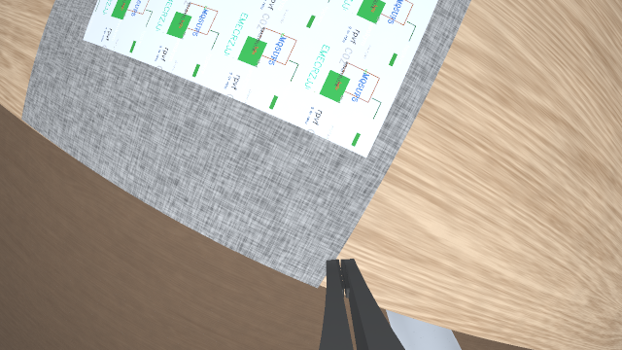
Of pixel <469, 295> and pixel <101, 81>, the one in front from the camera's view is pixel <101, 81>.
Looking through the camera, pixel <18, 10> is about 20 cm away.
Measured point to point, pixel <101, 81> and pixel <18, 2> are 21 cm apart.
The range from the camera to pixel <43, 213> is 109 cm.
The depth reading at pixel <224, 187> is 25 cm.
